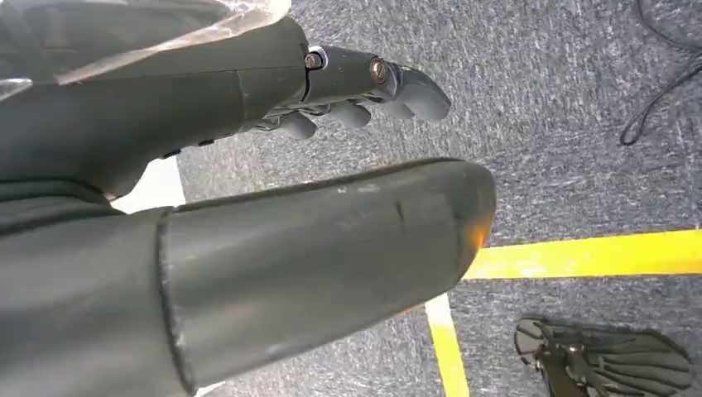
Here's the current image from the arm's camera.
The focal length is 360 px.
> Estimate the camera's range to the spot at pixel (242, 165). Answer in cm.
Roughly 105.2 cm
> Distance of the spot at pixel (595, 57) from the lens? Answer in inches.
Roughly 18.4 in
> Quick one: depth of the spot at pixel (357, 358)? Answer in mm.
Roughly 865 mm
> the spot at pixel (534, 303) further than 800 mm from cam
No
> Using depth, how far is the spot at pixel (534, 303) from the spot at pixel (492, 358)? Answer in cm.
Roughly 14.1 cm
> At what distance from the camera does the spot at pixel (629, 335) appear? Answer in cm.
Roughly 48.3 cm
